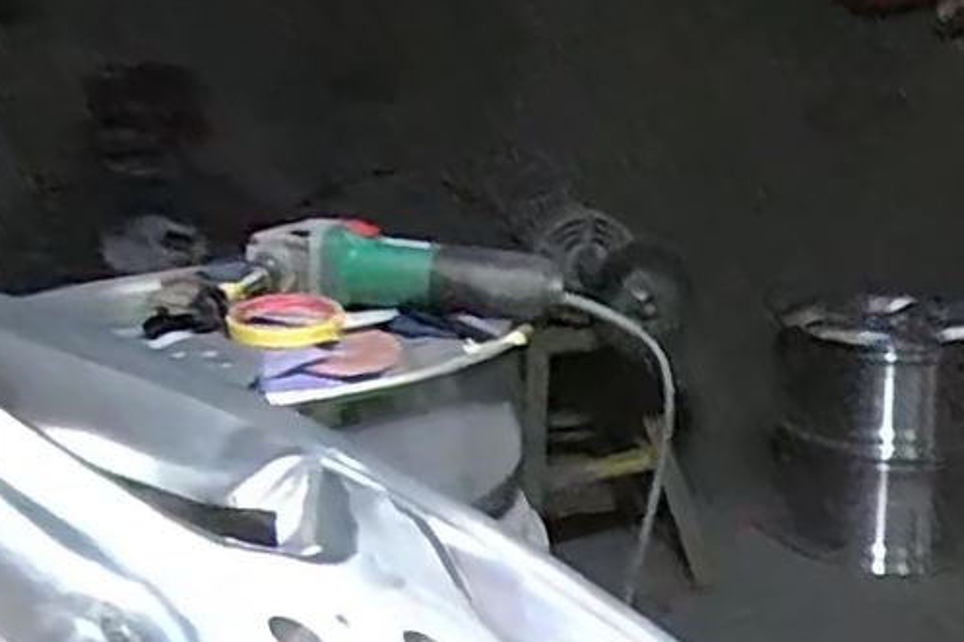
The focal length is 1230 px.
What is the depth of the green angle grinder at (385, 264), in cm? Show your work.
Opposite edges: (246, 243), (559, 301)
Physical size ≈ 26.2 cm
Apparent size = √((559 - 246)² + (301 - 243)²) = 318 px
Depth = focal length · physical size / apparent size = 1230 · 26.2 / 318 = 101.3 cm
